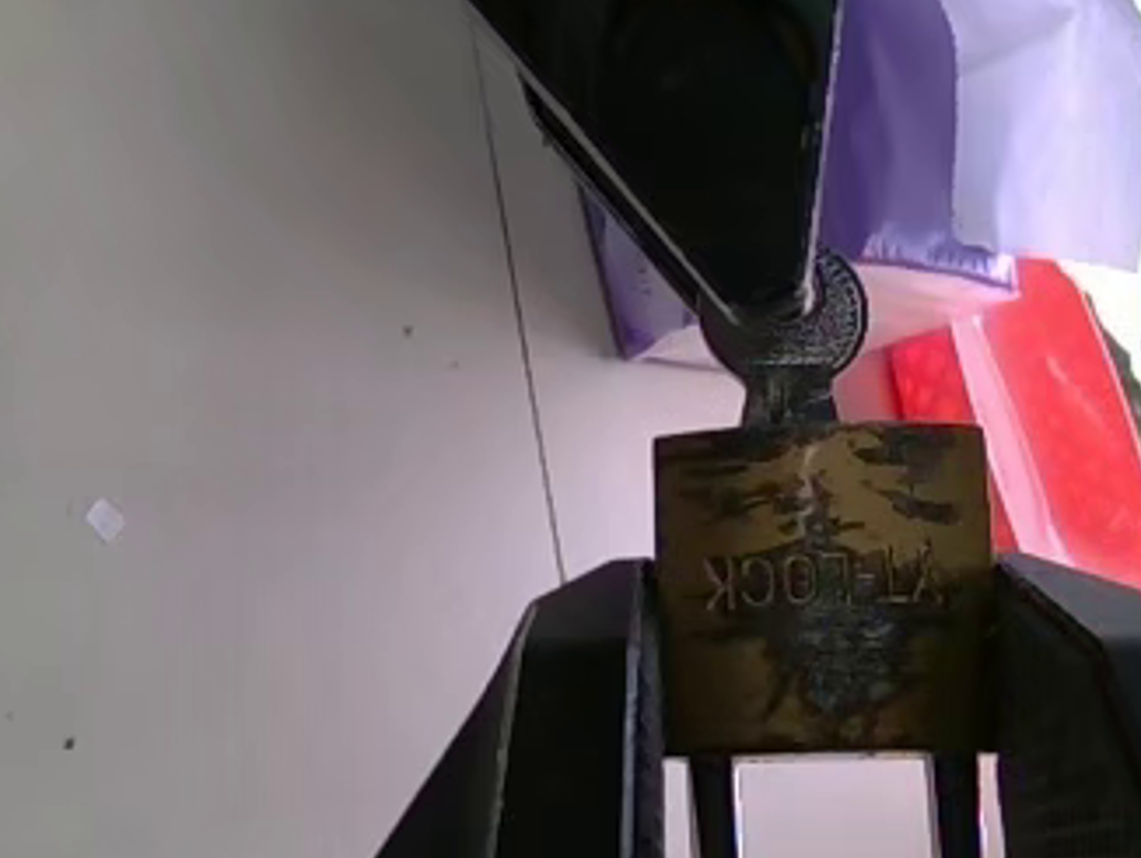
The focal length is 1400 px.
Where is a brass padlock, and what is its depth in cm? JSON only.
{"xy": [827, 551], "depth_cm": 9.5}
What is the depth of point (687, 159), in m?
0.095
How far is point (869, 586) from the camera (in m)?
0.094
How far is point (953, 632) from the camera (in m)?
0.094
